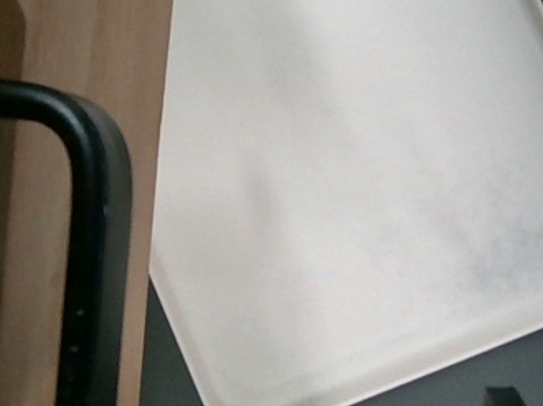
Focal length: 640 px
Input: At what distance from the camera does point (400, 139) appear? Answer in inches.
Output: Roughly 14.1 in.
Input: depth check: point (512, 210) beyond point (134, 73)?
Output: Yes.
Input: How distant is point (512, 210) from point (537, 121)? Answer in inches.
Output: Roughly 2.0 in.
